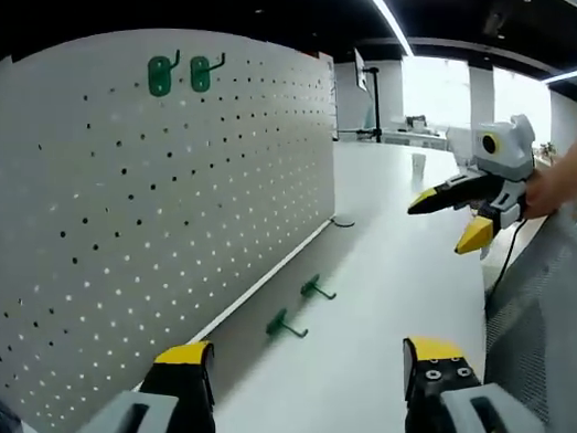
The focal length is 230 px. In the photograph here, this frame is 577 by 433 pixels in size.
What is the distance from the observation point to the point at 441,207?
0.851 ft

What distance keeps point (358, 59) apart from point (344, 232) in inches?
76.06

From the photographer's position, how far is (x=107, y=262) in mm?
168

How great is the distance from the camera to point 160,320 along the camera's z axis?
22.2 cm

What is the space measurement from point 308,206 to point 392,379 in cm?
34.2

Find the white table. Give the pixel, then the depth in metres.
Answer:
(338, 395), 0.186 metres

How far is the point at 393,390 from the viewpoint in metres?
0.177

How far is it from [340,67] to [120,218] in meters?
5.653

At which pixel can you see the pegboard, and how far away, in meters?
(139, 208), 0.194 meters

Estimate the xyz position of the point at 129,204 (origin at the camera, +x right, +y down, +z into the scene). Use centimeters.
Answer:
(-15.1, -1.4, 18.4)

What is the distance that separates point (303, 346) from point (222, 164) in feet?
0.796

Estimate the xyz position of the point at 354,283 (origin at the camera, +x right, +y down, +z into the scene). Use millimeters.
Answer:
(104, 105, 349)

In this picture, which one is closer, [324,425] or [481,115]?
[324,425]

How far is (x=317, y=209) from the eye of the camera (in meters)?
0.490

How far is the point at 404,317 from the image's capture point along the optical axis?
26.7cm

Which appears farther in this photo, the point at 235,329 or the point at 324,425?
the point at 235,329

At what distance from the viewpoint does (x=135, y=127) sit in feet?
0.567

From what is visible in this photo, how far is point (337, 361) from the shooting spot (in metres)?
0.226
